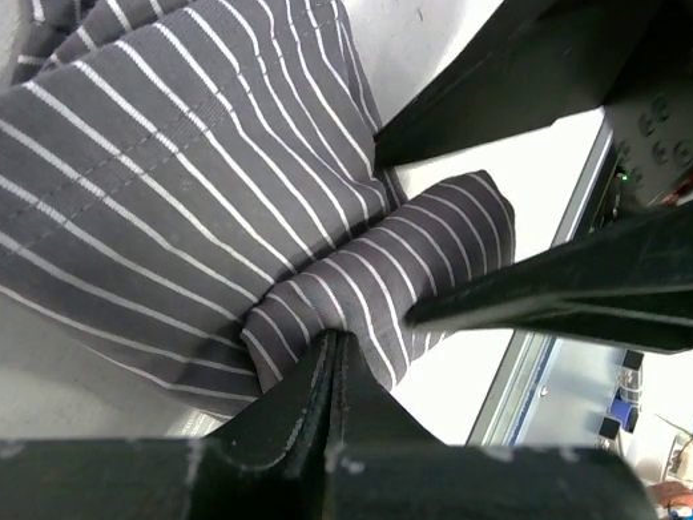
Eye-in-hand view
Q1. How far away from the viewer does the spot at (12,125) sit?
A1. Approx. 92 mm.

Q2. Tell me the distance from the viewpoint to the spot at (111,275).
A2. Approx. 109 mm.

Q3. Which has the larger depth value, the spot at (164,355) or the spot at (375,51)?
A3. The spot at (375,51).

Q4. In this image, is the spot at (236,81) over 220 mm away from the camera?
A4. No.

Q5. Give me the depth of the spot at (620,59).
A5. Approx. 154 mm.

